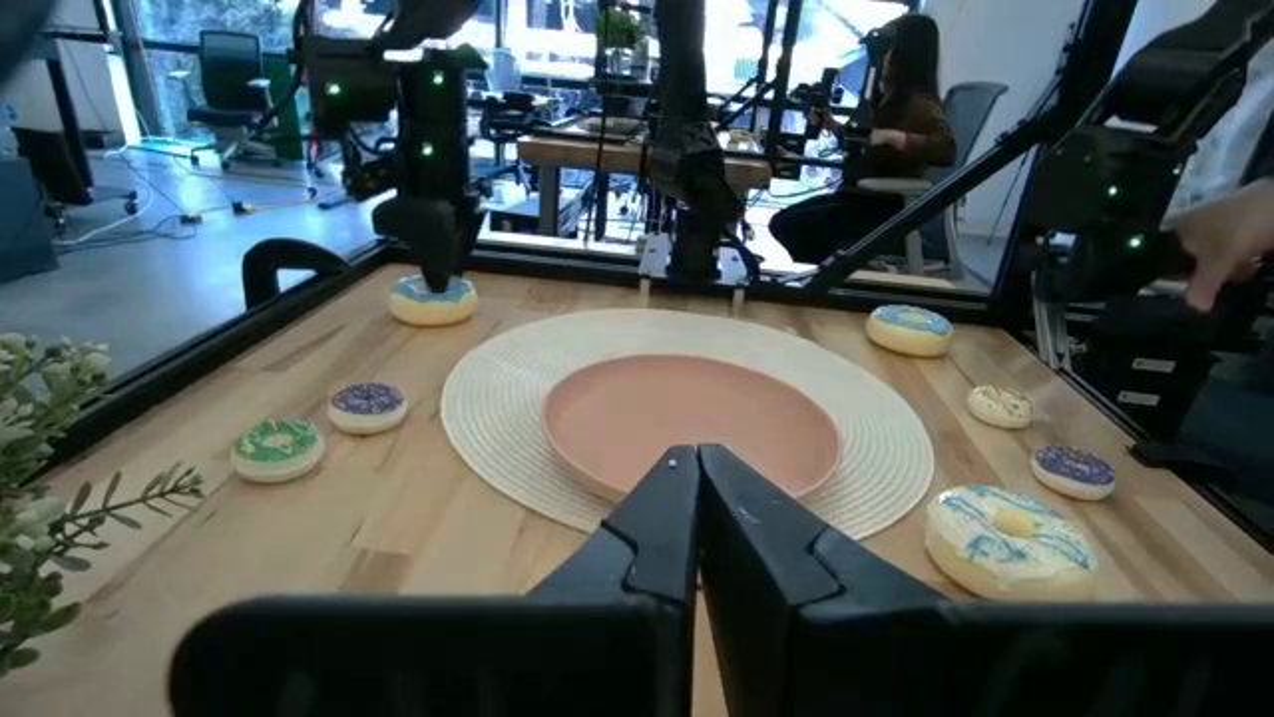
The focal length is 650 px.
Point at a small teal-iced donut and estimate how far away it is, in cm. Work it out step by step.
Pixel: (423, 307)
Endpoints: (391, 300), (476, 300)
Size in pixels = 476 − 391 = 85 px
Physical size ≈ 7.7 cm
Depth = focal length × physical size / size in pixels = 650 × 7.7 / 85 = 58.9 cm
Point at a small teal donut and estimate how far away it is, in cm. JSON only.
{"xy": [900, 315], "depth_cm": 67.0}
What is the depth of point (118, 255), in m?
3.242
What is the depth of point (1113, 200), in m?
0.444
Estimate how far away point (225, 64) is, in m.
4.078
